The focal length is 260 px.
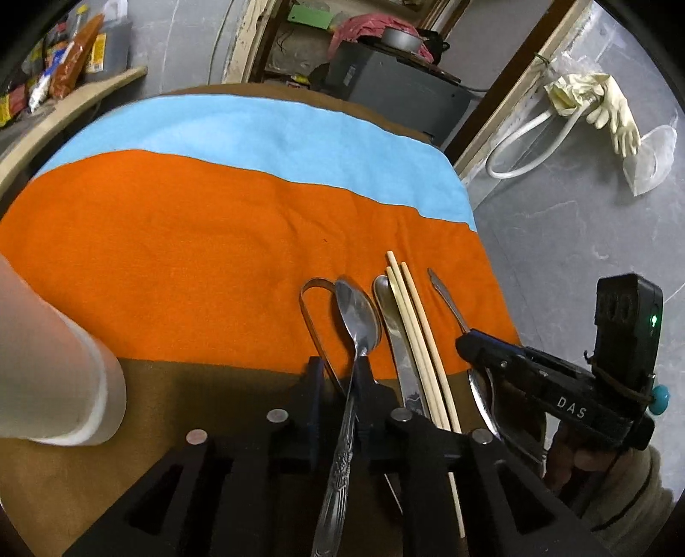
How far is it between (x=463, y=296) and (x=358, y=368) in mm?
139

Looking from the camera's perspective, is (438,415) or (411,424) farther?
(438,415)

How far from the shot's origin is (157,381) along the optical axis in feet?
0.317

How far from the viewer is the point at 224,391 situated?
108mm

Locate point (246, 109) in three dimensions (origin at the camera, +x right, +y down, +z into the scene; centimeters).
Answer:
(-9.8, -20.2, 21.6)

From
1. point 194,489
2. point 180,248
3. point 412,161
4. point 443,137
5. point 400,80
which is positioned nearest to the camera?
point 194,489

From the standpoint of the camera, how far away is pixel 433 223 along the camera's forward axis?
9.53 inches

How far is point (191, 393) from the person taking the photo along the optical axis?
10.1cm

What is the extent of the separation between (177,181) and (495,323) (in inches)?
11.21

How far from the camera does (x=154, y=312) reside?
11.0 cm

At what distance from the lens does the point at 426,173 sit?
28.4 centimetres

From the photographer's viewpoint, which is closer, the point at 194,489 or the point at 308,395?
the point at 194,489

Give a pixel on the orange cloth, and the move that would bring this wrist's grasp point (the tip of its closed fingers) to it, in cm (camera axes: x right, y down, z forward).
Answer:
[192, 257], offset (-8.2, -5.8, 0.1)

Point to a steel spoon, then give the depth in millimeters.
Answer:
(358, 318), 147 millimeters

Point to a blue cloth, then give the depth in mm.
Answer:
(256, 133), 204 mm

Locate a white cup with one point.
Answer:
(52, 373)

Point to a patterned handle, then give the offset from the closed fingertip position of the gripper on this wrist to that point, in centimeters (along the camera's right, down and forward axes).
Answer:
[444, 295], offset (8.5, -3.7, 6.8)

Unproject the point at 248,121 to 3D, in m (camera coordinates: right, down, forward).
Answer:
(-0.089, -0.175, 0.207)

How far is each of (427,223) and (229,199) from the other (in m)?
0.178

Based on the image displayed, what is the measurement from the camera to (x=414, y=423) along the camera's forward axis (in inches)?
2.93

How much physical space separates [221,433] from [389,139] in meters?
0.342

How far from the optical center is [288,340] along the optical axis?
13.2 centimetres
